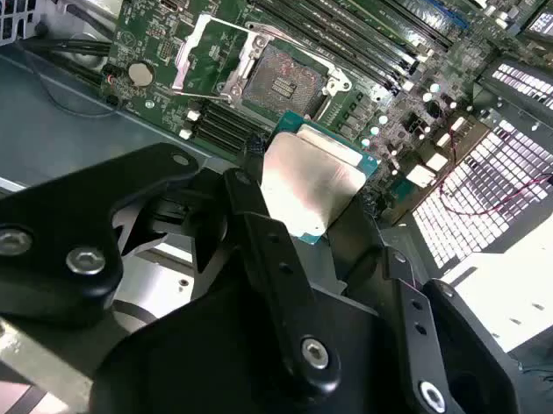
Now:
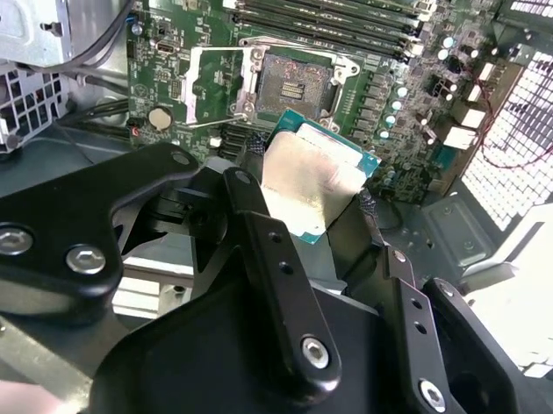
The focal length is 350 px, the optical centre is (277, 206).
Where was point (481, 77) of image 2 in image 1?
[452, 127]
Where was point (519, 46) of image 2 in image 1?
[490, 110]
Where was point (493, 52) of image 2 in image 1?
[468, 108]
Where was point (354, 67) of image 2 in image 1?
[346, 84]
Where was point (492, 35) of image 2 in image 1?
[470, 93]
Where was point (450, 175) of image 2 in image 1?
[403, 208]
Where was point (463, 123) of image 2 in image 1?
[428, 163]
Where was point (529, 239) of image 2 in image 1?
[461, 280]
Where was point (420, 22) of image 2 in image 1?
[416, 62]
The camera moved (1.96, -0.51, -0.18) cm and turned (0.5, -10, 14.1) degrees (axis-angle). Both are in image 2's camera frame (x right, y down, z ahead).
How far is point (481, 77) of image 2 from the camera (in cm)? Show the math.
In image 1: (452, 127)
Lens distortion: small
With the camera's turn undone = (452, 127) rotated by (-0.5, 10, -14.1) degrees = (507, 70)
Disparity in x = 507 - 481 = 26 px
Pixels from centre = 507 - 277 = 230 px
Depth = (focal length · move right - pixels from centre · move ahead) / disparity = (350 · 1.96 - 230 · (-0.18)) / 26 = (686 - (-41.4)) / 26 = 727.4 / 26 = 28.0 cm
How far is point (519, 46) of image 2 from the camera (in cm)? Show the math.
In image 1: (490, 110)
Lens distortion: small
With the camera's turn undone = (490, 110) rotated by (-0.5, 10, -14.1) degrees = (548, 38)
Disparity in x = 548 - 519 = 29 px
Pixels from centre = 548 - 277 = 271 px
Depth = (focal length · move right - pixels from centre · move ahead) / disparity = (350 · 1.96 - 271 · (-0.18)) / 29 = (686 - (-48.78)) / 29 = 734.78 / 29 = 25.3 cm
